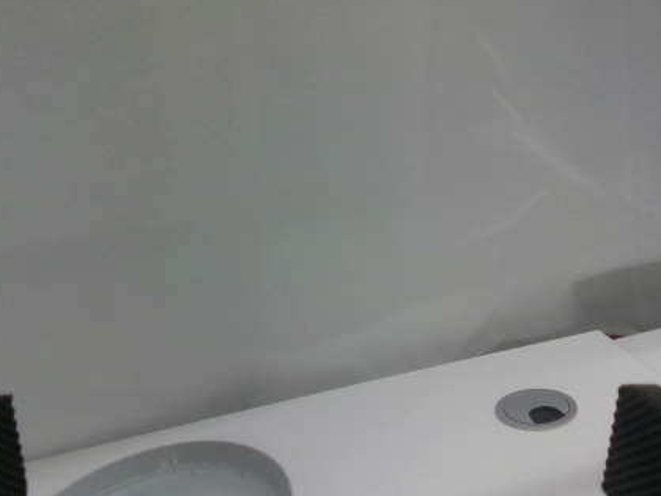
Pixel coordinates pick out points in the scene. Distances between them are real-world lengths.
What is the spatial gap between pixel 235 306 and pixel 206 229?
0.235ft

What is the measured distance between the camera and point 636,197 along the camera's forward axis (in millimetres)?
680

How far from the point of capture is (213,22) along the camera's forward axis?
541 mm

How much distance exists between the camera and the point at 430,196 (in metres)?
0.624

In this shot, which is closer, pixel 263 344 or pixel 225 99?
pixel 225 99

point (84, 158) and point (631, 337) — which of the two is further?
point (631, 337)

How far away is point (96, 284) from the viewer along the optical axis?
56.8 cm

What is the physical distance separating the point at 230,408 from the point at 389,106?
0.965ft

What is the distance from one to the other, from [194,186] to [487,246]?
26.9cm

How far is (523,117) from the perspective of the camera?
0.631 m

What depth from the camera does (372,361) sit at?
2.127ft

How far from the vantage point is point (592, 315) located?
0.699 m

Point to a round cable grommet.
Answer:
[539, 410]

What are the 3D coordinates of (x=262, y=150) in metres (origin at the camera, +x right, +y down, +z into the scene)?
(-0.055, -0.079, 0.573)

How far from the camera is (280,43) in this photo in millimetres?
557

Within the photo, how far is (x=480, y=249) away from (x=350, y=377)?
0.165 meters

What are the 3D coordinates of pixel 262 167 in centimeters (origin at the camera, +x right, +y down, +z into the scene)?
(-5.6, -6.5, 57.7)

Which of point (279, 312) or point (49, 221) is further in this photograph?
point (279, 312)
